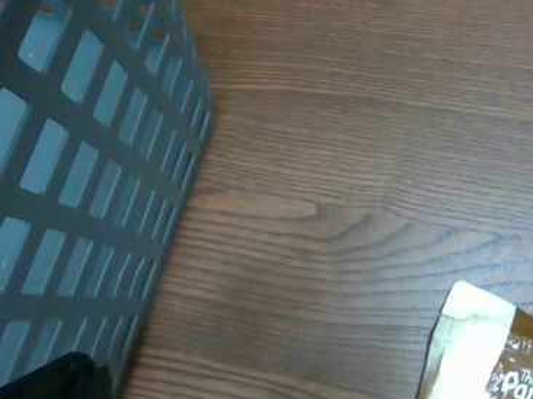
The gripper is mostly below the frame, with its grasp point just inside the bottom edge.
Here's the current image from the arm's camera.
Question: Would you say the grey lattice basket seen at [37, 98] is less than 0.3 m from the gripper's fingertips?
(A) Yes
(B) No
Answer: (A)

